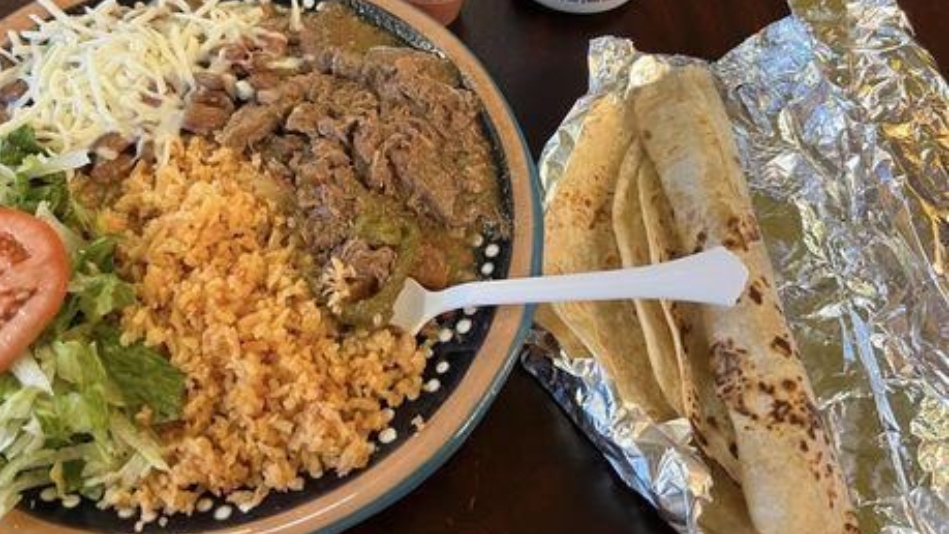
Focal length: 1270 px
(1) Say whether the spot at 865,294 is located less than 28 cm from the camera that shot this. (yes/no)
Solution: no
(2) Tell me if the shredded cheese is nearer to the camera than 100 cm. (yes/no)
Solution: yes
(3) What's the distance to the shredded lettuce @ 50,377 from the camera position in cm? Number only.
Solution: 47.4
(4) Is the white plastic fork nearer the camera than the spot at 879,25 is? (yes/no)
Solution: yes
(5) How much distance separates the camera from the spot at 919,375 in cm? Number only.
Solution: 51.8
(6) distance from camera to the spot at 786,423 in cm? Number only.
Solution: 48.3
